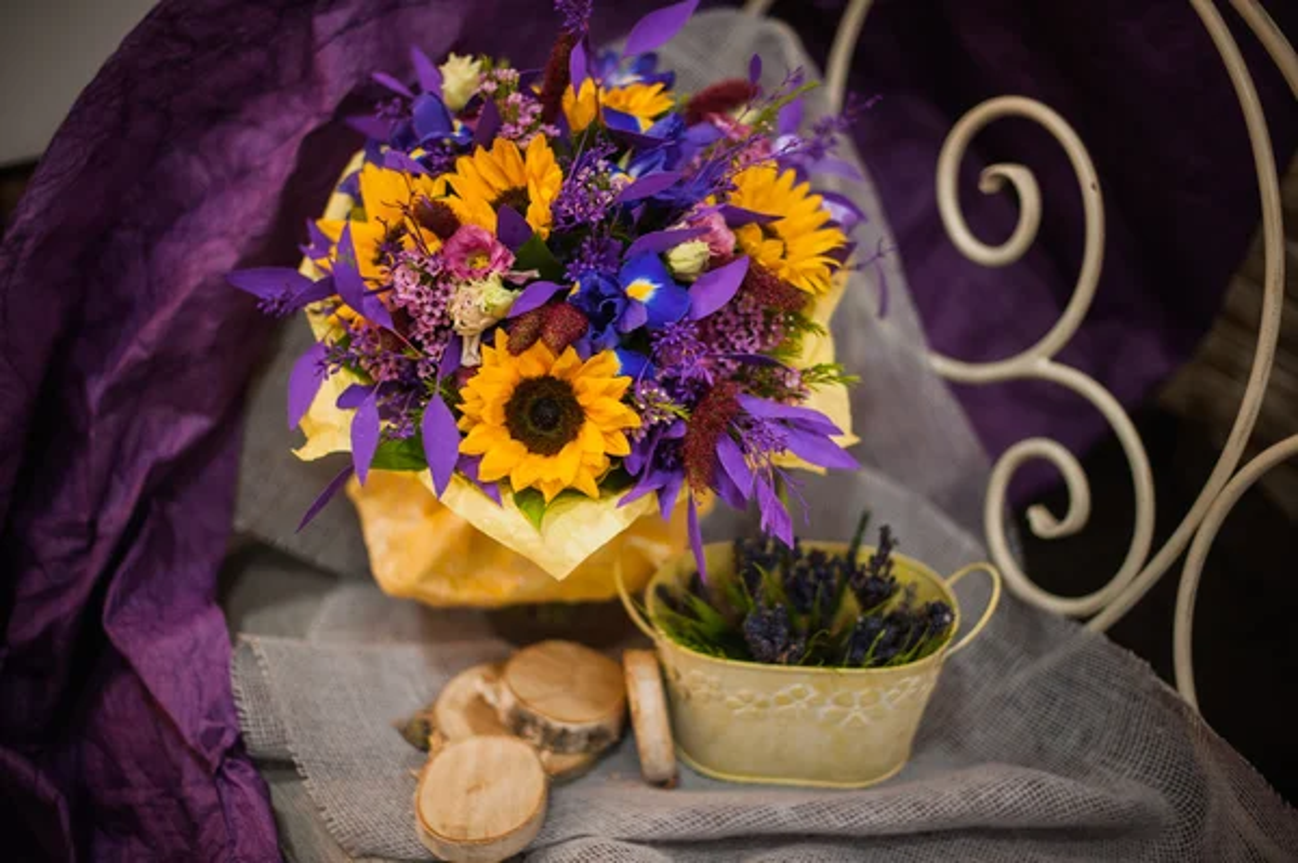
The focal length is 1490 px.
Operator: Report the longest visible dimension of the dried lavender bunch. Answer in a sentence.
Robot: It's about 174mm long.
Operator: Planning a pinch grasp: is the metal bucket narrower than the 100mm finger gap? Answer yes or no.
Robot: No.
Operator: Estimate the sunflower at [546, 418]'s real width, not how big it looks in the image. Tell me briefly.
Robot: 90mm or so.
